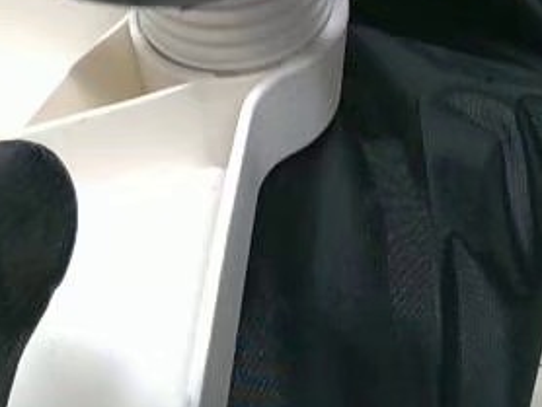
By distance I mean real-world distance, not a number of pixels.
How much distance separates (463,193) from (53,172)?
0.429 ft

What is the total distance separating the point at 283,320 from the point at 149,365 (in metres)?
0.036

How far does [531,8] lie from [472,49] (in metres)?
0.023

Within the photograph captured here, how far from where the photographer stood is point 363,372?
175 mm

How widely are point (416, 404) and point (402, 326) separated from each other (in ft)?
0.058

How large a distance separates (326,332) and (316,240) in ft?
0.079

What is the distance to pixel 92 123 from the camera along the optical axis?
0.178m

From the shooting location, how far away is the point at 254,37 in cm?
17.8

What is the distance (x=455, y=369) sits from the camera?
0.176 metres

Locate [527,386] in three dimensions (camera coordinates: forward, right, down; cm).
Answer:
(17.5, 5.4, 3.9)

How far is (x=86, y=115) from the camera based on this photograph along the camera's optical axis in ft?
0.582

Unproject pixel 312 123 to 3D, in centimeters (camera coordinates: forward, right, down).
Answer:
(20.8, 1.1, -2.1)

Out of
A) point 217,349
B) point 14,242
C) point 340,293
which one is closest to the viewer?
point 14,242

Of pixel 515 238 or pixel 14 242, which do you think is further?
pixel 515 238

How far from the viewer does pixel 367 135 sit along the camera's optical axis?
0.212 m

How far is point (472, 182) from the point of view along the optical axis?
8.02 inches

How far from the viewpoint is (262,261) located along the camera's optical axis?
7.48 inches

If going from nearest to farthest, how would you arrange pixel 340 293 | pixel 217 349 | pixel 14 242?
pixel 14 242 < pixel 217 349 < pixel 340 293

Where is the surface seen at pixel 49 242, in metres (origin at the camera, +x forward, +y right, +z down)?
(0.092, -0.026, 0.004)

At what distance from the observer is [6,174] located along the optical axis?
8.5cm

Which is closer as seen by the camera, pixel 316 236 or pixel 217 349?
pixel 217 349

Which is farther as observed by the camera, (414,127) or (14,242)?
(414,127)
